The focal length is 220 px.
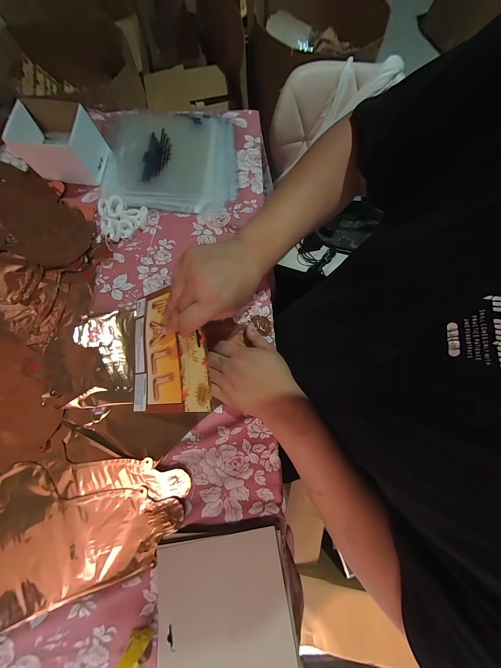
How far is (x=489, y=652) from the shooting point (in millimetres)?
157

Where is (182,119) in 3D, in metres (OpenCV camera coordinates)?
(-0.143, -0.450, 0.465)

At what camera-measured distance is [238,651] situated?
0.907 ft

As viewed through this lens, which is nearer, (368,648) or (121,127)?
(121,127)

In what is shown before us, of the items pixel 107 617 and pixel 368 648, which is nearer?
pixel 107 617

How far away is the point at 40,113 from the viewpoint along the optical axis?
1.317ft

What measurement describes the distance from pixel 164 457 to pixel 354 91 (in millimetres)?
992

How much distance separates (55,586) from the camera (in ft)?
0.997

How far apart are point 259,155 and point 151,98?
42.82 inches

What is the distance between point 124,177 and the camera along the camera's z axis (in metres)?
0.428

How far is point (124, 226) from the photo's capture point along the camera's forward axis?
41.2cm

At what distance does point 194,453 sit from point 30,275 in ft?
1.399

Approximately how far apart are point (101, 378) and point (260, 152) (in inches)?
20.87

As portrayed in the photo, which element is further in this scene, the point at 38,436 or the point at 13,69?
the point at 13,69

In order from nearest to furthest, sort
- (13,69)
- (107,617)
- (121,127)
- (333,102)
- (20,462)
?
1. (107,617)
2. (20,462)
3. (121,127)
4. (333,102)
5. (13,69)

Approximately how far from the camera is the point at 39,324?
0.379m

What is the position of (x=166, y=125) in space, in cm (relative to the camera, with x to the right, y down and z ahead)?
(-17.1, -42.6, 45.3)

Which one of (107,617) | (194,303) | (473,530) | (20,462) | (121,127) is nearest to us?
(473,530)

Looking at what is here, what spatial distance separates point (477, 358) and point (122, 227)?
20.53 inches

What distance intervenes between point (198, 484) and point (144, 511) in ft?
0.274

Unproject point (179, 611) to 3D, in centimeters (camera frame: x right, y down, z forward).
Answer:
(-9.9, 38.7, 30.9)

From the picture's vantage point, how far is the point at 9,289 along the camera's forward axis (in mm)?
392

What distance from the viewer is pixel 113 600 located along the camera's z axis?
0.298 meters
